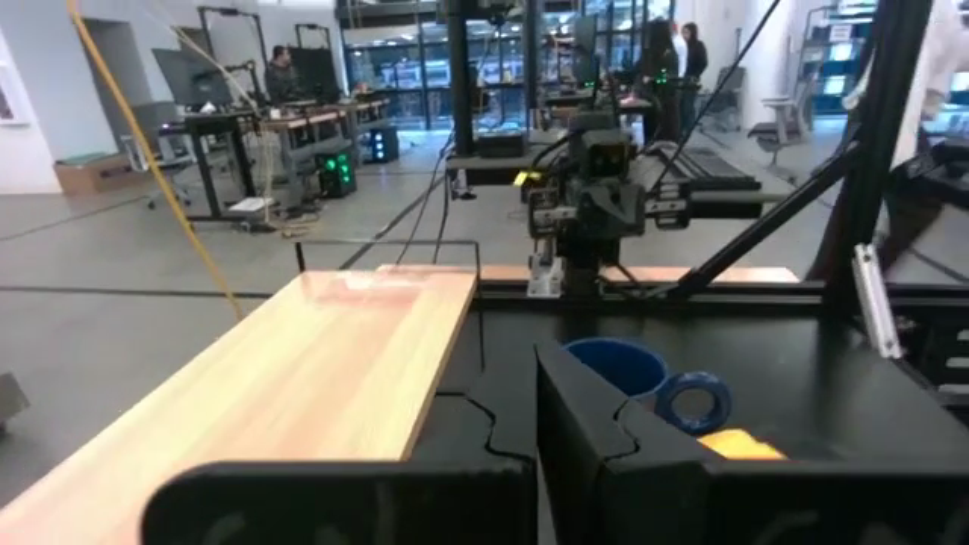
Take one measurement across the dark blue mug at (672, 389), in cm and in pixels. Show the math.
True span: about 15.3 cm
Edge pixels: (574, 341), (727, 417)
Span in pixels = sqrt((727 - 574)^2 + (417 - 341)^2) = 171 px
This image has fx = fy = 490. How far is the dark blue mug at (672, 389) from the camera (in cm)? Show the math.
Depth = focal length * true span / span in pixels = 490 * 15.3 / 171 = 43.8 cm
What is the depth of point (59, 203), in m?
5.330
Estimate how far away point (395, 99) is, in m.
5.618
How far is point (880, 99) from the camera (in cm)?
57.0
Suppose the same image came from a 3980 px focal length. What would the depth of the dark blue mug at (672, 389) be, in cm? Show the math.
Depth = focal length * true span / span in pixels = 3980 * 15.3 / 171 = 356.1 cm
